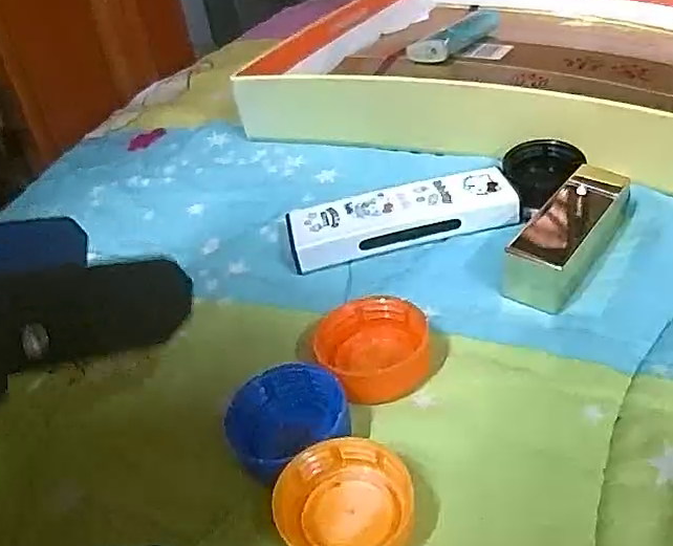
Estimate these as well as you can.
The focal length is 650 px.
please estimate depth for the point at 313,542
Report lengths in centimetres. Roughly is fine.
13

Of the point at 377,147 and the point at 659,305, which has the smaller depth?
point at 659,305

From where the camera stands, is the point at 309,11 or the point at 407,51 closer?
point at 407,51

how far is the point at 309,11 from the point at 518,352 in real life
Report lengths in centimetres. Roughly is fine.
40

